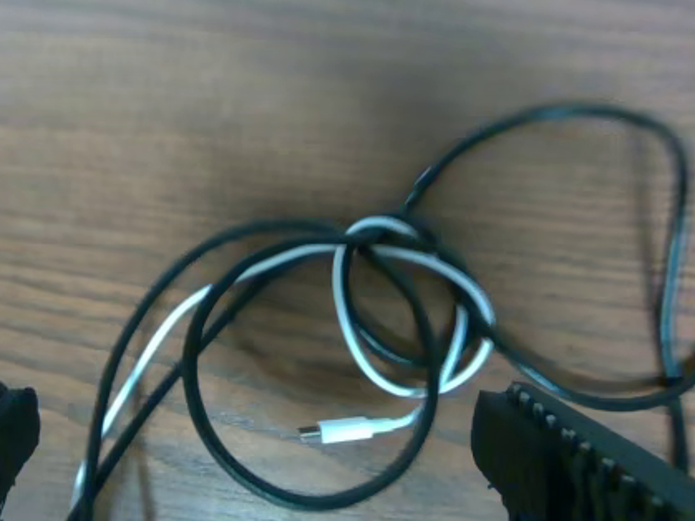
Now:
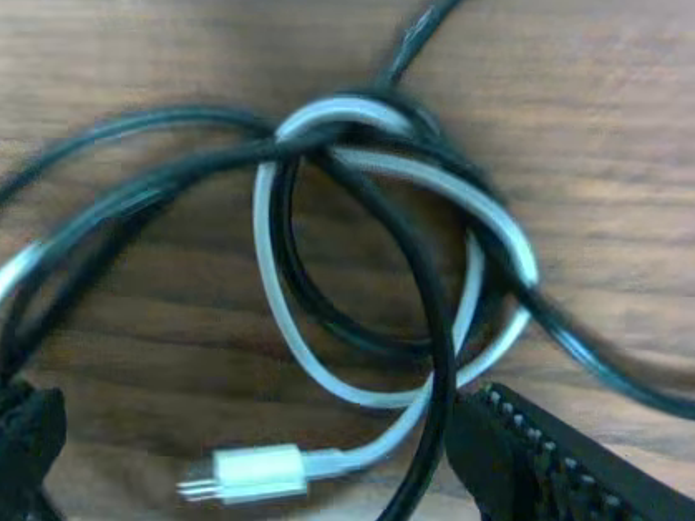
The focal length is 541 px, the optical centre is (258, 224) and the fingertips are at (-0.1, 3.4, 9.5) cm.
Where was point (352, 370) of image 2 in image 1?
[394, 377]
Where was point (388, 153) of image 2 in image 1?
[406, 248]
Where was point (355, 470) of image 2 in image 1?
[397, 429]
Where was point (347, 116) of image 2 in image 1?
[381, 228]
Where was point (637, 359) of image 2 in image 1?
[571, 374]
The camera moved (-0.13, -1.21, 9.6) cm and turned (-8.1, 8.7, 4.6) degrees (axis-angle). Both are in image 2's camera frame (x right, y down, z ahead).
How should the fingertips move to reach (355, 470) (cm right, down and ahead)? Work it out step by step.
In image 1: (397, 429)
Lens distortion: small
Without the rotation = (397, 429) rotated by (8.1, -8.7, -4.6) degrees = (320, 333)
Shift in y = 333 - 470 = -137 px
Pixels from centre = 333 - 224 = 109 px
Depth = (focal length × move down - pixels from centre × move ahead) / shift = (541 × (-1.21) - 109 × 9.6) / (-137) = (-654.61 - 1046.4) / (-137) = -1701.01 / (-137) = 12.4 cm
Right of the camera = (x - centre x) × depth / focal length = (355 - 258) × 12.4 / 541 = 2.2 cm
Down from the camera = (y - centre y) × depth / focal length = (470 - 224) × 12.4 / 541 = 5.6 cm
From the fingertips = (right, down, depth) - fingertips = (2.2, 5.6, 12.4) - (-0.1, 3.4, 9.5) = (2.3, 2.2, 2.9) cm
Is that point where the fingertips would close? no
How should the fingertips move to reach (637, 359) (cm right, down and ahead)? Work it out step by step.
In image 1: (571, 374)
Lens distortion: small
Without the rotation = (571, 374) rotated by (8.1, -8.7, -4.6) degrees = (470, 267)
Shift in x = 470 - 637 = -167 px
Pixels from centre = 470 - 258 = 212 px
Depth = (focal length × move right - pixels from centre × move ahead) / shift = (541 × (-0.13) - 212 × 9.6) / (-167) = (-70.33 - 2035.2) / (-167) = -2105.53 / (-167) = 12.6 cm
Right of the camera ≈ 9.0 cm
Down from the camera ≈ 3.2 cm
From the fingertips = (right, down, depth) - fingertips = (9.0, 3.2, 12.6) - (-0.1, 3.4, 9.5) = (9.1, -0.2, 3.1) cm
Is that point where the fingertips would close? no
